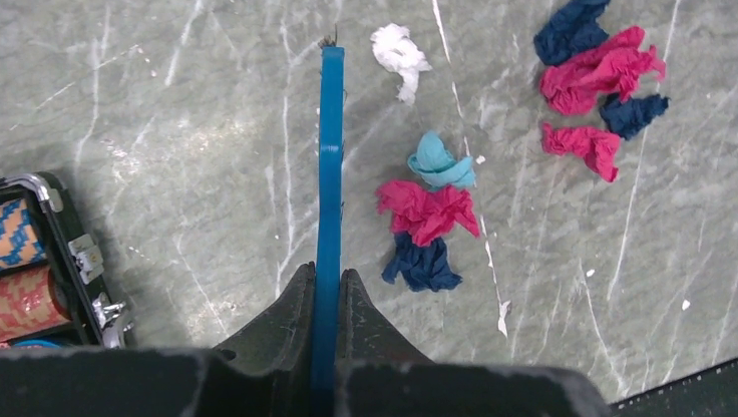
How far back from the lens is point x=570, y=238? Answer in inches.

About 14.3 in from the camera.

How far back from the lens is point x=465, y=149? Answer in inches.

About 13.1 in from the camera.

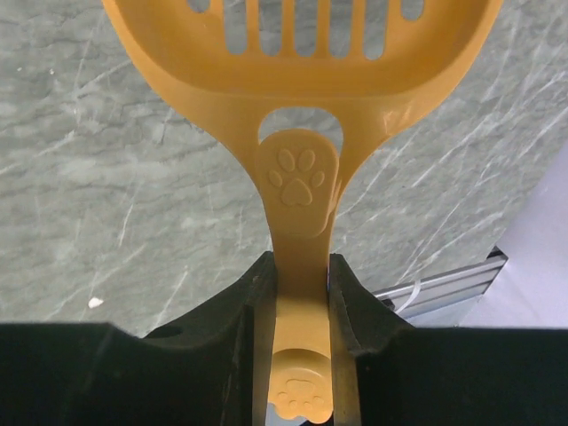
How far back from the lens is point x=52, y=160? Answer in inches.

About 7.4 in from the camera.

How far back from the lens is point x=167, y=57? Answer in inches.

About 4.1 in from the camera.

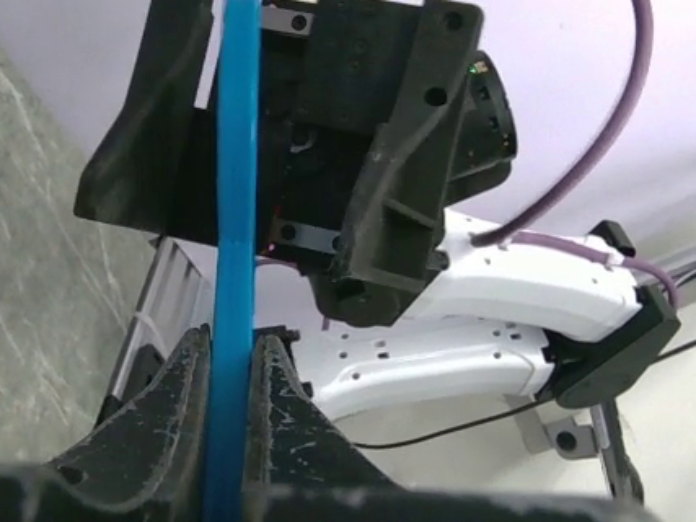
How far back from the lens is point x=67, y=61? Answer in inches.

About 26.4 in from the camera.

How far back from the lens is point x=264, y=519? Answer in inches.

About 1.3 in from the camera.

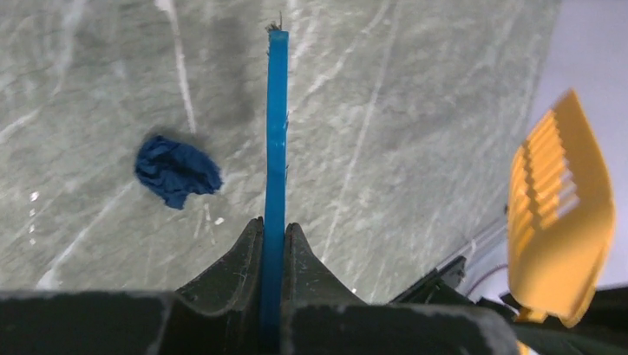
How far back from the lens is point x=534, y=323? Answer in inches.

About 10.4 in from the camera.

How far back from the lens is point x=167, y=262? Answer in inches.

About 11.0 in from the camera.

